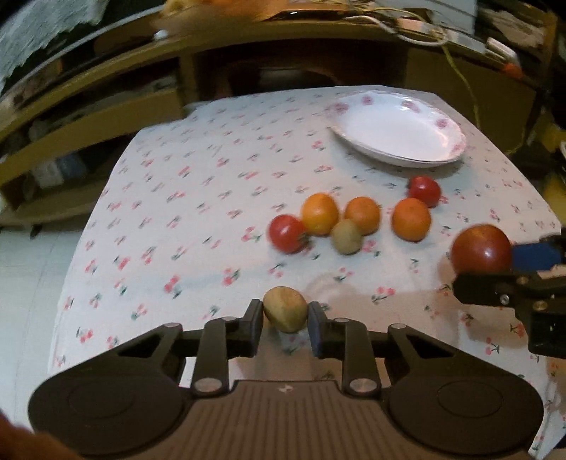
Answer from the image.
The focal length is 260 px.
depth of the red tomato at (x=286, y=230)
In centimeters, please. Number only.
19.0
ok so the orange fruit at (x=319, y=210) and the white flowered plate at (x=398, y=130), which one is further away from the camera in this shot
white flowered plate
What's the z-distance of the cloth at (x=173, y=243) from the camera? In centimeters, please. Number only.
21.3
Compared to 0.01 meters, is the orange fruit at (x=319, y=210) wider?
yep
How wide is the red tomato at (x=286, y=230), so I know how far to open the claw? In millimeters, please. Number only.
27
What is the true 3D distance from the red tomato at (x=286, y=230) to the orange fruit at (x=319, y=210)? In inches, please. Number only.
1.2
